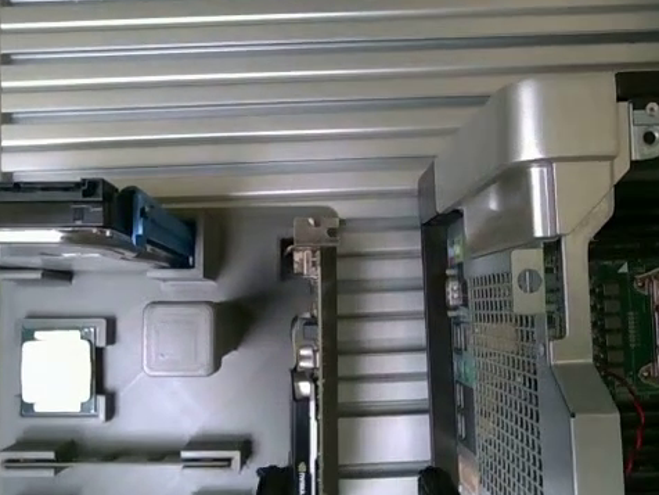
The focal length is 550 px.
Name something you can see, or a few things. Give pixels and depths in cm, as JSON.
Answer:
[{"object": "gpu", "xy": [309, 383], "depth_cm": 27.1}]

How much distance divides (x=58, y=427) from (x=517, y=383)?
27.8 cm

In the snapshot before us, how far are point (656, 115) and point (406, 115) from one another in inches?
7.49

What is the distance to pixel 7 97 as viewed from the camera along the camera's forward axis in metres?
0.365

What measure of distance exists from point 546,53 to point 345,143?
0.491 feet

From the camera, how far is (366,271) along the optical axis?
0.358 m

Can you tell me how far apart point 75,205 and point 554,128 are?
17.5cm

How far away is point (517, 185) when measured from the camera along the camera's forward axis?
20.9cm

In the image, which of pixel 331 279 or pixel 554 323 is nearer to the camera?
pixel 554 323

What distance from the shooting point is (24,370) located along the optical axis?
0.324 m

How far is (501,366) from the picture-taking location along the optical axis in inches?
9.89

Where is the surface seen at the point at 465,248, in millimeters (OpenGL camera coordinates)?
(75, -1, -303)

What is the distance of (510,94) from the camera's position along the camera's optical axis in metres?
0.200

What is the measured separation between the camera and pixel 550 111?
194 mm

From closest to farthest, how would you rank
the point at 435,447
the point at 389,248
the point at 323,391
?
the point at 323,391
the point at 435,447
the point at 389,248

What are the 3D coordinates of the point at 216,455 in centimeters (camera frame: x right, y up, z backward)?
(-6.7, -12.4, -31.6)

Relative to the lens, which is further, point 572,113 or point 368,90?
point 368,90

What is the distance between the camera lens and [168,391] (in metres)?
0.341
